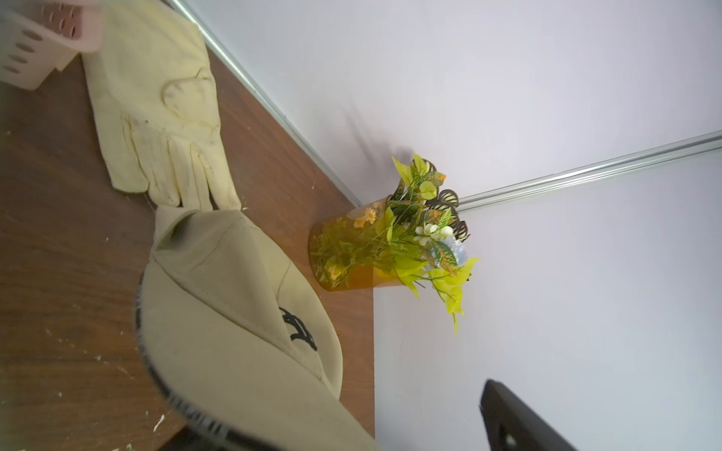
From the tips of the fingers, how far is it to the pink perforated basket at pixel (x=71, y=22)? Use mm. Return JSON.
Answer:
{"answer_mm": 283}
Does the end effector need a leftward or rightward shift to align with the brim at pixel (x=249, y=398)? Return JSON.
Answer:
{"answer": "left"}
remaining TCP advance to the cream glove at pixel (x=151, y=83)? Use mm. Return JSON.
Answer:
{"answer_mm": 260}
